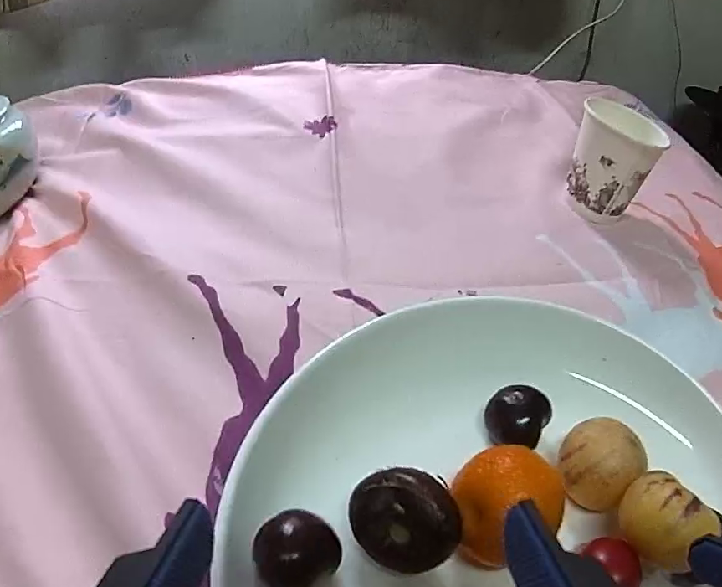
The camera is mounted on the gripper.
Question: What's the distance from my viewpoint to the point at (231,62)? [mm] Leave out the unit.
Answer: 945

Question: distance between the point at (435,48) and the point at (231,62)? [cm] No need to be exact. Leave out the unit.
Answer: 41

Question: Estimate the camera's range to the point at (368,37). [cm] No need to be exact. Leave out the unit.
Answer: 96

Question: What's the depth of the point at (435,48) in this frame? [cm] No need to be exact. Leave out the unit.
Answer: 99

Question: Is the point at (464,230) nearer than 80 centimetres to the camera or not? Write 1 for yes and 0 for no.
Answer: 1

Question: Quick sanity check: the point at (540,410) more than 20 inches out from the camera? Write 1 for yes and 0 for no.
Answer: 0

